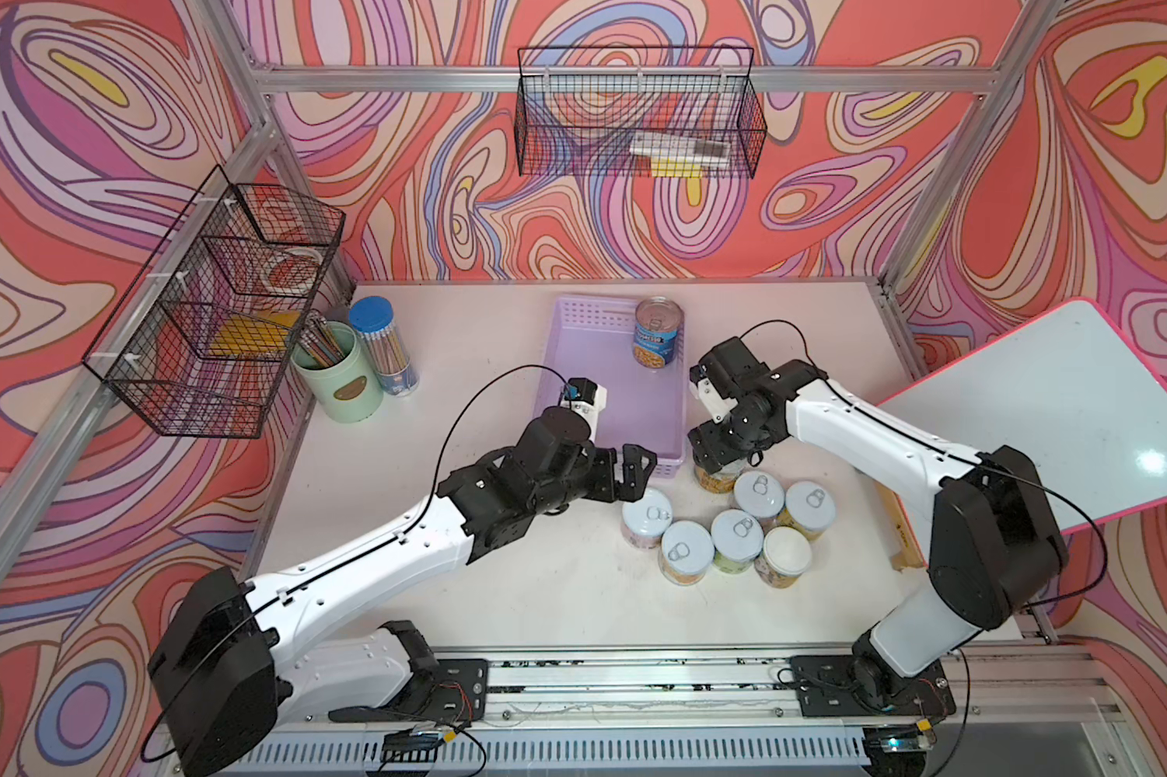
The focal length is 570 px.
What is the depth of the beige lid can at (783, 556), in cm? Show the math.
Real size: about 8.9 cm
Opposite edges: (769, 584), (797, 528)
Size in pixels = sqrt((797 - 769)^2 + (584 - 528)^2) = 63 px
Depth = focal length * real size / size in pixels = 570 * 8.9 / 63 = 80.5 cm
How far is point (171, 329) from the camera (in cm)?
70.9
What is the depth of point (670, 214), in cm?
114.6
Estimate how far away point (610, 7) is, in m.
0.848
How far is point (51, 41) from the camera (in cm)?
59.3
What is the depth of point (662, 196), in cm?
111.2
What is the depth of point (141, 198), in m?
0.704
